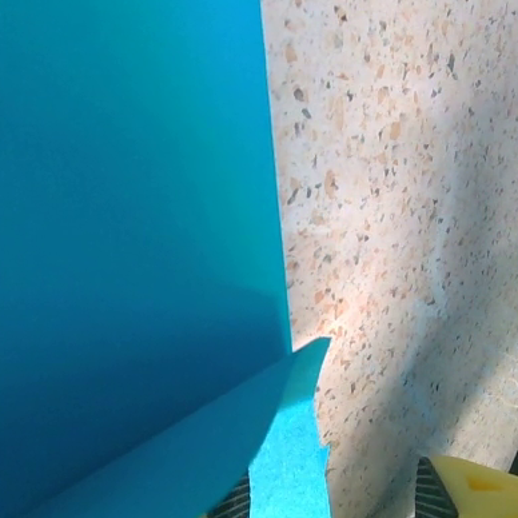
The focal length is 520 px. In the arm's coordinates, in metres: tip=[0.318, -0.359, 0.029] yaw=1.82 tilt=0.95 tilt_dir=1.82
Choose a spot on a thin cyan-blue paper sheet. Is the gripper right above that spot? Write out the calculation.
Thin cyan-blue paper sheet: pixel (94, 318)
Going straight down, the gripper lands at: (275, 446)
Offset right in the image: about -0.026 m
Offset up in the image: about 0.040 m
Image right, in the arm's axes = (cos(yaw), sin(yaw)) = (cos(1.82), sin(1.82)) = (-0.247, 0.969)
Image up, in the arm's axes = (-sin(yaw), cos(yaw)) = (-0.969, -0.247)
Move = offset right * image right + offset up * image up = -0.026 * (-0.247, 0.969) + 0.040 * (-0.969, -0.247) = (-0.032, -0.035) m
Goal = tip + move = (0.318, -0.359) + (-0.032, -0.035) = (0.286, -0.394) m
Length of the move = sqrt((-0.032)^2 + (-0.035)^2) = 0.047 m
Lined up (within 0.02 m)? 0.047 >= 0.02, so no
